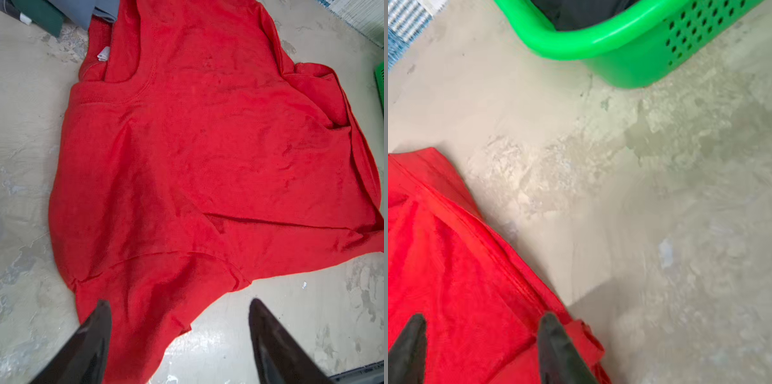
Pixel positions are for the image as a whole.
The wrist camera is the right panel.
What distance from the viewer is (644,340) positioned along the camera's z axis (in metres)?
0.201

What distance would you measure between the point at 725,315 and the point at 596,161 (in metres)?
0.116

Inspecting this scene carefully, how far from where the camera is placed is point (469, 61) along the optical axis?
0.371 metres

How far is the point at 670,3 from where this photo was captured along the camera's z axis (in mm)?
158

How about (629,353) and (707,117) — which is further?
(707,117)

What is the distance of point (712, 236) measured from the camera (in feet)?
0.683

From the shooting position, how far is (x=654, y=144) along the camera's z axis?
9.39 inches

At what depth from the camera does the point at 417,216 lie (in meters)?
0.303

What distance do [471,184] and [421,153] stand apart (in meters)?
0.084

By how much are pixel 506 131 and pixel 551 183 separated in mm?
81

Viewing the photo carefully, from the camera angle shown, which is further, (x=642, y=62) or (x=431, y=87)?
(x=431, y=87)

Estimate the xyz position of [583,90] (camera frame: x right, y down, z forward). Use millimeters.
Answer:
(2, -86, 279)

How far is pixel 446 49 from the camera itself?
15.97 inches

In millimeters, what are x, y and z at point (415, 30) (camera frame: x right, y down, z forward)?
(-297, -284, 482)

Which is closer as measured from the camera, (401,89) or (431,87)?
(431,87)

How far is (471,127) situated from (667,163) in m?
0.205

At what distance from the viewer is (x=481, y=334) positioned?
23.6 centimetres
